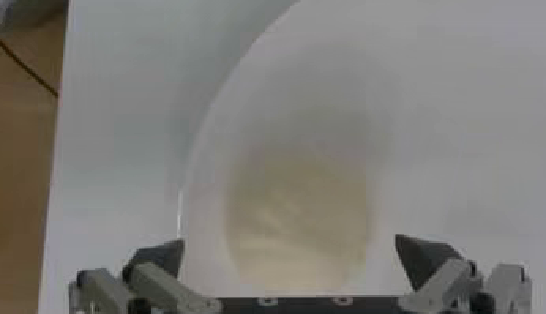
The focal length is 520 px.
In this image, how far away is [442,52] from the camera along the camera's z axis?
0.977 ft

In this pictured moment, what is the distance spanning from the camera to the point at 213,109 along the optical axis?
26.9 cm

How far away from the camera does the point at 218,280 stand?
295mm

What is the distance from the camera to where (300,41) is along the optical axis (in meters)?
0.278

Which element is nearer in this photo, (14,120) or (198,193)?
(198,193)

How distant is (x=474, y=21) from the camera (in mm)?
294

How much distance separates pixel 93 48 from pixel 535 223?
281 mm

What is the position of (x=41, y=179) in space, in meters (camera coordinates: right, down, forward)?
(-0.469, 0.044, 1.062)

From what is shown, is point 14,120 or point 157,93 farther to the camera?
point 14,120

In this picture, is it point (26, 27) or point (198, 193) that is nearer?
point (198, 193)

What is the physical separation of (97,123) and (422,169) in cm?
18.8

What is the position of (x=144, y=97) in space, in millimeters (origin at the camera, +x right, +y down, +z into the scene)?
(-71, -33, 288)

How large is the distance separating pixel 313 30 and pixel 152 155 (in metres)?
0.113

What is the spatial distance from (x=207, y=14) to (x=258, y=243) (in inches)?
5.16

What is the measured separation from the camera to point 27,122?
1041 mm

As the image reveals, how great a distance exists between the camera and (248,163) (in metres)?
0.290

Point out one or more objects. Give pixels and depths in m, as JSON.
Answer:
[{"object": "bun", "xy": [300, 213], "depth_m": 0.302}]

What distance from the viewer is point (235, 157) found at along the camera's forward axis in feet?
0.937
